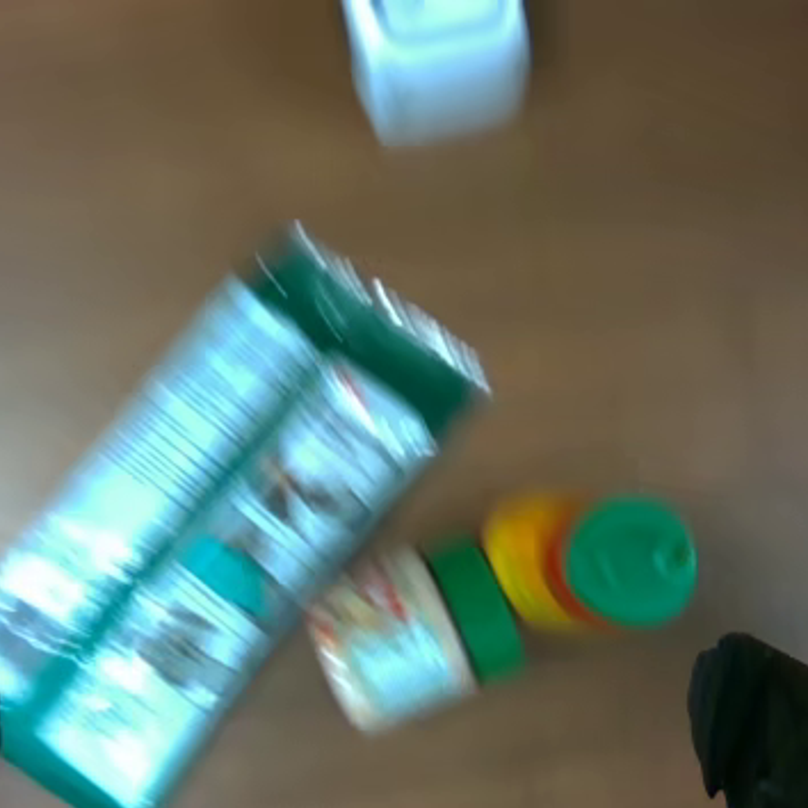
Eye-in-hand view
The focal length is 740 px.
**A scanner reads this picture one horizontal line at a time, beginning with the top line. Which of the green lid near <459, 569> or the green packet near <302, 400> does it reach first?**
the green packet

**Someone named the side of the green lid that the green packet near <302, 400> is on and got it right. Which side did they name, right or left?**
left

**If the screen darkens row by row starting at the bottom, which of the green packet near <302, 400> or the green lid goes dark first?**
the green lid

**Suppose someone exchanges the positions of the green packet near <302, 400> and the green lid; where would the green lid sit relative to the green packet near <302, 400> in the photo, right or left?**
left

